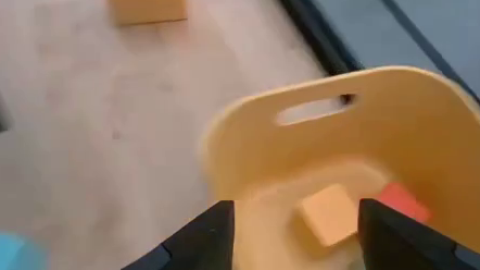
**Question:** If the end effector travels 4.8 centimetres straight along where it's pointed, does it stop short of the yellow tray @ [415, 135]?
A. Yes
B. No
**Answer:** A

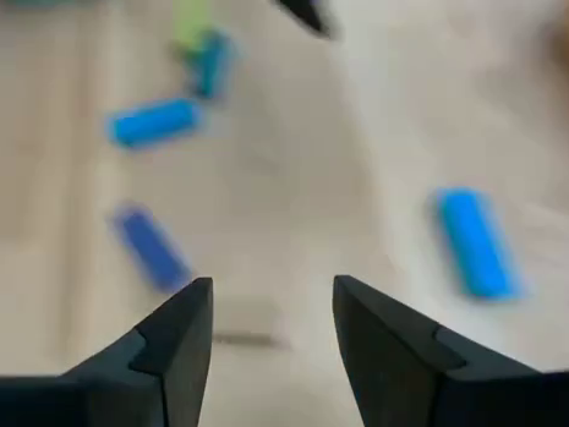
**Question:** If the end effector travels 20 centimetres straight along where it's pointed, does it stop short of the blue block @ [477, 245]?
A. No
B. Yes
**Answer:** A

